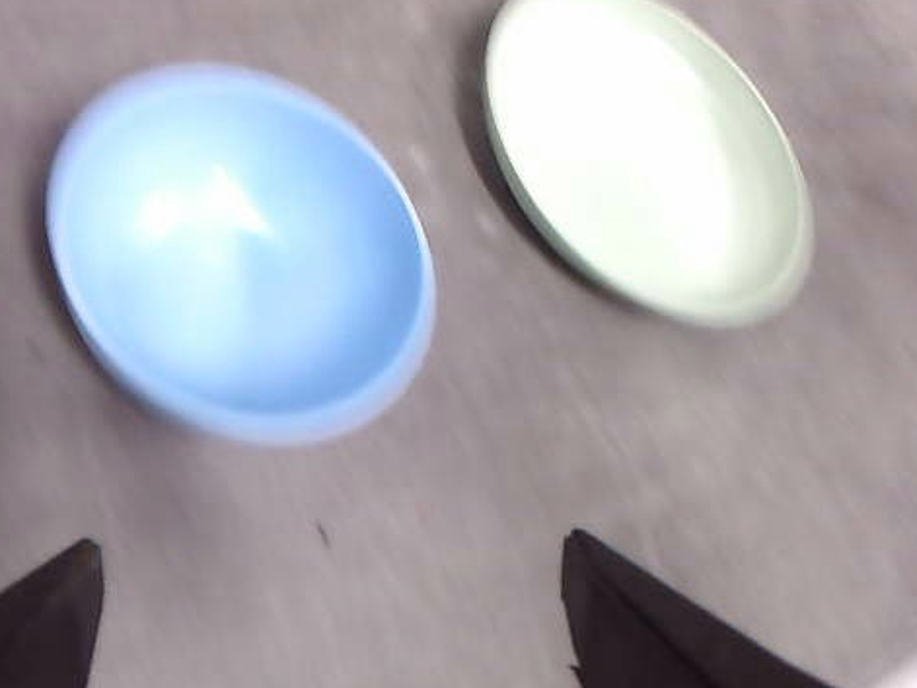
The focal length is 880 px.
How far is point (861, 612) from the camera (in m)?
0.430
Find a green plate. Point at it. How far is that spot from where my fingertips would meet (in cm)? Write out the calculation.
Where the fingertips would meet: at (342, 560), depth ~ 12.3 cm
Green plate: at (647, 145), depth ~ 49.9 cm
Ahead = object depth - fingertip depth = 49.9 - 12.3 = 37.6 cm
Right of the fingertips ~ 17.4 cm
Down from the fingertips ~ -14.4 cm
Distance = sqrt(ahead**2 + right**2 + down**2) = sqrt(37.6**2 + 17.4**2 + (-14.4)**2) = 43.9 cm
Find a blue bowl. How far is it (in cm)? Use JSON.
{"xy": [240, 252], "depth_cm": 36.4}
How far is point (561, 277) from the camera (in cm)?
43.9
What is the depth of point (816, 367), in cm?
48.8
